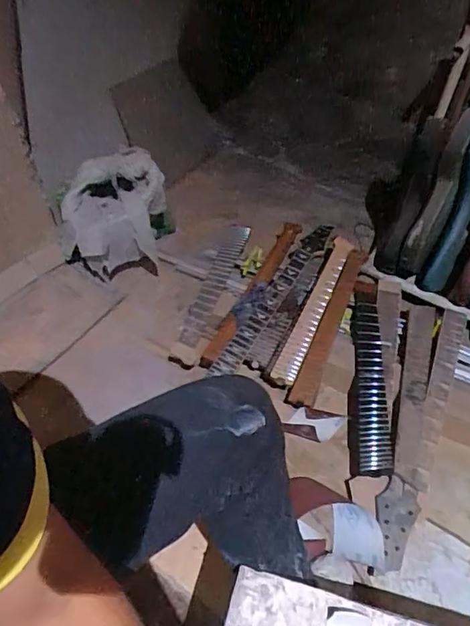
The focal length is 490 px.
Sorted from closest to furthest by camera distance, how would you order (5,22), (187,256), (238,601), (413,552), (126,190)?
(238,601) → (413,552) → (5,22) → (126,190) → (187,256)

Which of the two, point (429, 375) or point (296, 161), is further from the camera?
point (296, 161)

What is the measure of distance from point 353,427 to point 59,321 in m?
0.832

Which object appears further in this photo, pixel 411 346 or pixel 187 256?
pixel 187 256

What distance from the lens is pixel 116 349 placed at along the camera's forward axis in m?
1.314

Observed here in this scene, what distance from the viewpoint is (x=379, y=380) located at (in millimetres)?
1180

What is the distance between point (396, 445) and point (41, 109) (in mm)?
1334

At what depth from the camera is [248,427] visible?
52.1 centimetres

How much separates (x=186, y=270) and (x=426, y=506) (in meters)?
0.876

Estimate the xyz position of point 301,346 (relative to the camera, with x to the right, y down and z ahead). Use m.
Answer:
(0.161, 0.080, 1.188)

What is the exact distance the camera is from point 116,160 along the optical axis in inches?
52.59

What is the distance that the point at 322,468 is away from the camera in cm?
109.1

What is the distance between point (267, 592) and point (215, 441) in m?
0.221

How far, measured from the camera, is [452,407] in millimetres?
1120

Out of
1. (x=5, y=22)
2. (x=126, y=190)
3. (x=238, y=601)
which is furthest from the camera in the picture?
(x=126, y=190)

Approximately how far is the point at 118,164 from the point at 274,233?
1.696 ft

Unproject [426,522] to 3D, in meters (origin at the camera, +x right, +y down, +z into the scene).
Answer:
(0.396, 0.434, 1.017)

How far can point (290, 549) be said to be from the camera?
64.4cm

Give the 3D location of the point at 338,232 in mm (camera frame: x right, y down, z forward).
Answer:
(299, -233, 1422)

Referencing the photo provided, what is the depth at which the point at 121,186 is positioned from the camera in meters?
1.364

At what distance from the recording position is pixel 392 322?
129.2 cm

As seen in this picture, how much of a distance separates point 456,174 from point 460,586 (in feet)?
3.025

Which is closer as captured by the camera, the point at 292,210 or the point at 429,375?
the point at 429,375
